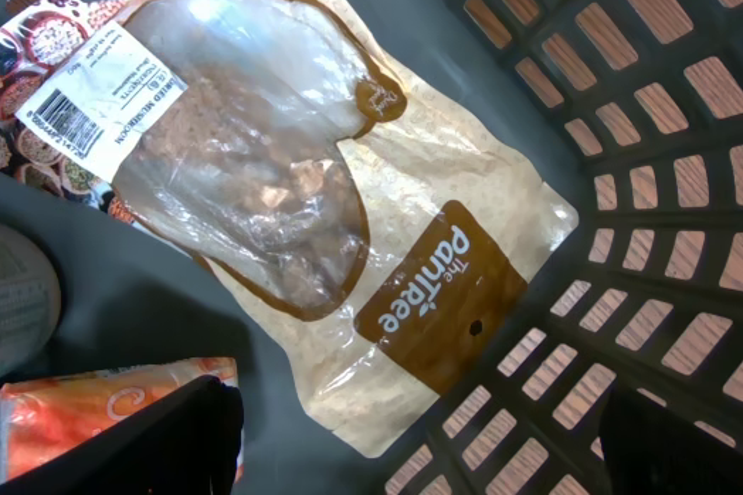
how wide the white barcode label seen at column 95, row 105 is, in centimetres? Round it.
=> Maybe 5 centimetres.
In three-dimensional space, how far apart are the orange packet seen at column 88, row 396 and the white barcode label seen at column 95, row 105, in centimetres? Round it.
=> About 10 centimetres, straight-line.
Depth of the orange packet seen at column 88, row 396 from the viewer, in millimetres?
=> That's 157 millimetres.
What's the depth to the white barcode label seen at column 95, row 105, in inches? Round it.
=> It's about 6 inches away.
